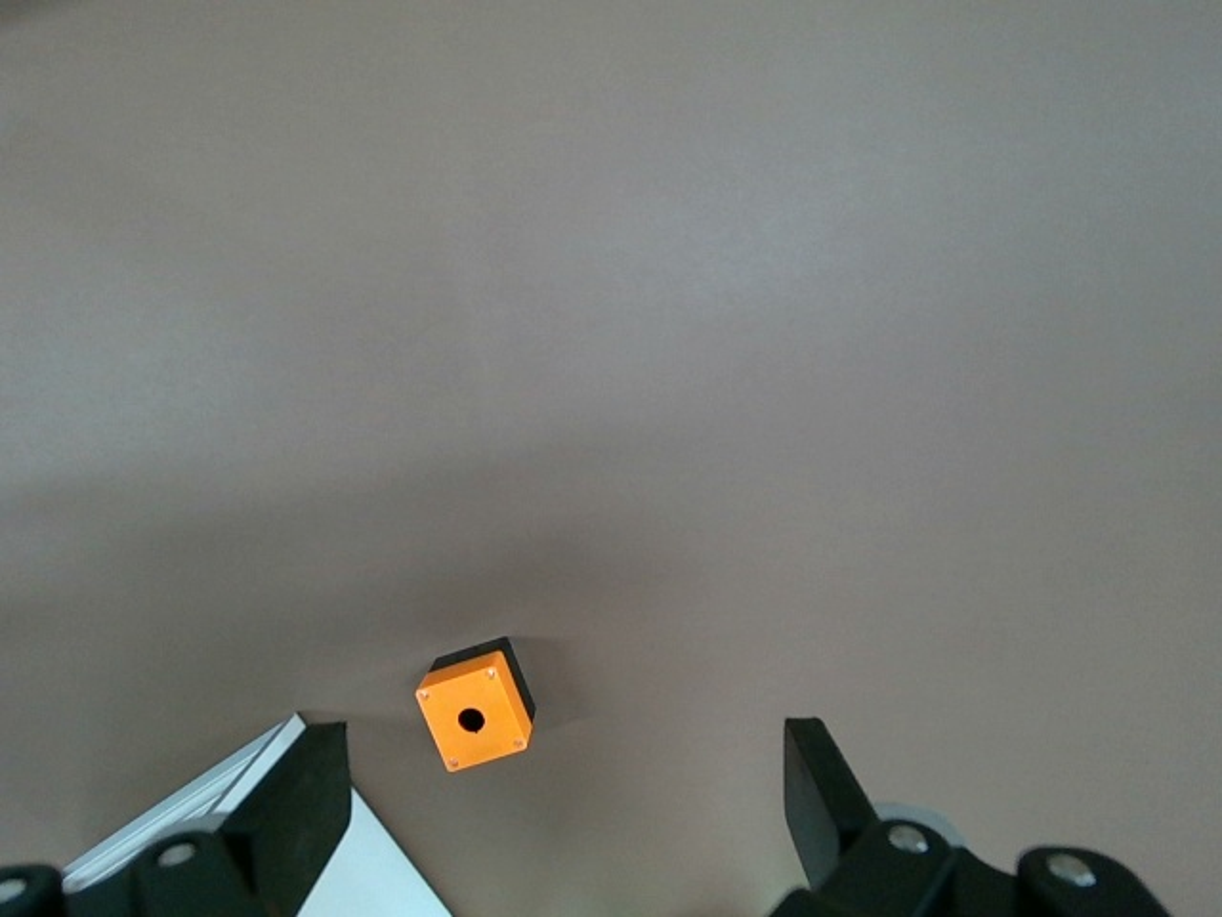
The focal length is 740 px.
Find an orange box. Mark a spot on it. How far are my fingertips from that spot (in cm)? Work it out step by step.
Where the fingertips would meet: pixel (567, 730), depth ≈ 16.4 cm
Orange box: pixel (478, 705), depth ≈ 60.0 cm
Ahead = object depth - fingertip depth = 60.0 - 16.4 = 43.6 cm
Right of the fingertips ≈ -10.1 cm
Down from the fingertips ≈ 13.9 cm
Total distance = sqrt(ahead^2 + right^2 + down^2) = sqrt(43.6^2 + (-10.1)^2 + 13.9^2) = 46.9 cm
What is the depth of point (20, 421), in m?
0.636
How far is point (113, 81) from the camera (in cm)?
58.9
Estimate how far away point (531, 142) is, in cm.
58.7
